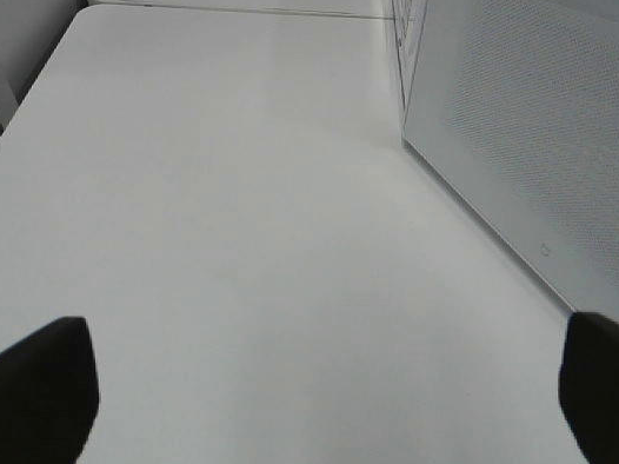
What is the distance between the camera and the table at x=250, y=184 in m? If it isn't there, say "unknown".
0.496
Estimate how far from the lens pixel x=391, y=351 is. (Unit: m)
0.395
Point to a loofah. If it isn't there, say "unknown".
unknown
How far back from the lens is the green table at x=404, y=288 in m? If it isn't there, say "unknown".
unknown
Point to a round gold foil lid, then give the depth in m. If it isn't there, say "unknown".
unknown
